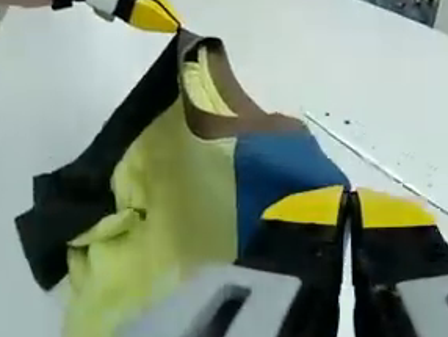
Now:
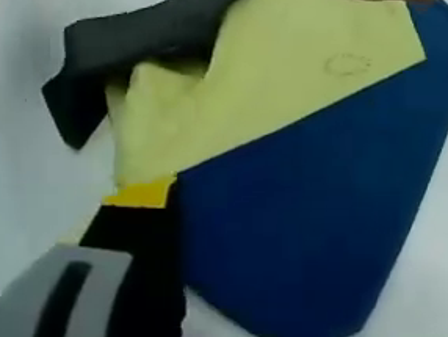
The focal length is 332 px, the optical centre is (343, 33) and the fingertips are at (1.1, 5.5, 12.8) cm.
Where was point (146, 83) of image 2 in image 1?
[101, 269]
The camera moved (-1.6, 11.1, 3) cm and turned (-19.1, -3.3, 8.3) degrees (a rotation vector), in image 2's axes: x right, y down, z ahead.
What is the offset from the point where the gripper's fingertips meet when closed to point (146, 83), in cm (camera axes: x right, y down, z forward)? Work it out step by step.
Match in image 1: (101, 269)
Lens distortion: too large to triangulate
Depth ≈ 19.3 cm
Right of the camera ≈ -13.2 cm
Down from the camera ≈ 3.3 cm
From the fingertips = (right, down, depth) - fingertips = (-13.2, 3.3, 19.3) - (1.1, 5.5, 12.8) = (-14.3, -2.2, 6.5) cm
Between the fingers? no
